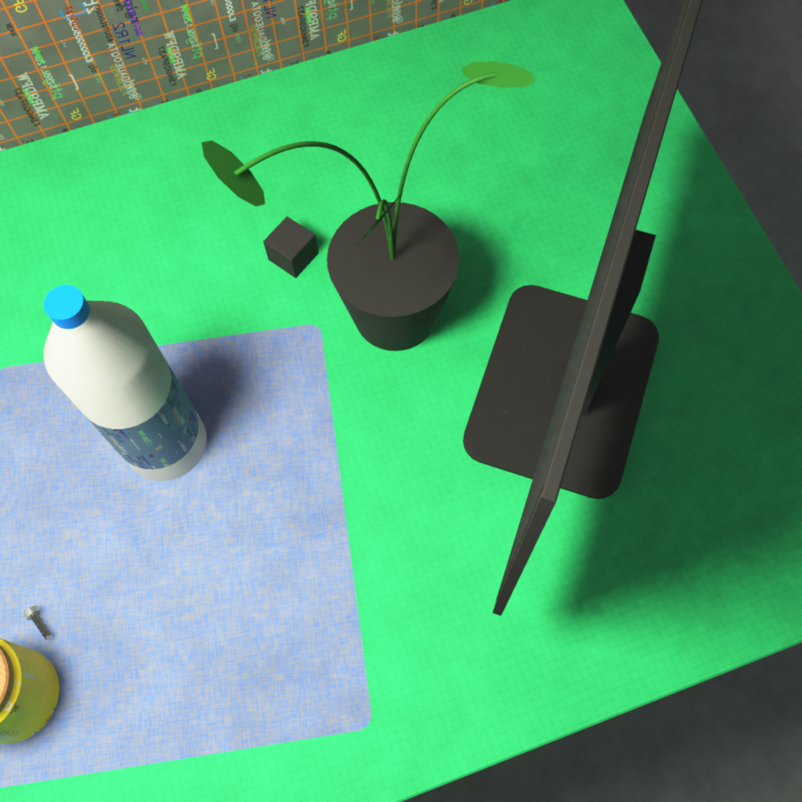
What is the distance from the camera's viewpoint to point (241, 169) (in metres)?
0.658

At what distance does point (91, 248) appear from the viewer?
3.586ft

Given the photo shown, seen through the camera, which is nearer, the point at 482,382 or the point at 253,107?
the point at 482,382

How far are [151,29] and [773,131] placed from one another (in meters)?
1.718

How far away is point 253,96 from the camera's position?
3.852 feet

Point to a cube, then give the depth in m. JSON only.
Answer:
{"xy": [291, 247], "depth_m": 1.040}

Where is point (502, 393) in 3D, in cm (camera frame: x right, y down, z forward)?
(10.9, -0.8, 100.3)

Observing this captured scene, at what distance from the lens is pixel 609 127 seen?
114.7 cm

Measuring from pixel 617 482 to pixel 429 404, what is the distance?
0.214 m

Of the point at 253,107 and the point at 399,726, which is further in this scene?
the point at 253,107

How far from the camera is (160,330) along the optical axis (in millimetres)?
1050

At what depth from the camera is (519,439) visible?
98.3 cm

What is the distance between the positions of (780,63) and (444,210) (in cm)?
167.1

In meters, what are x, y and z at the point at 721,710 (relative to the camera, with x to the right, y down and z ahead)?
(0.607, 0.588, 1.771)

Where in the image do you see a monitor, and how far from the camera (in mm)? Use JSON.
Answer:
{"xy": [548, 342], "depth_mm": 1025}

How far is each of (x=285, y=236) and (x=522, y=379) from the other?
30.9cm

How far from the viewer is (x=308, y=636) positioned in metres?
0.918

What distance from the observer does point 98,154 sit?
1.144 metres

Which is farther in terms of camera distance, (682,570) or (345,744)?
(682,570)
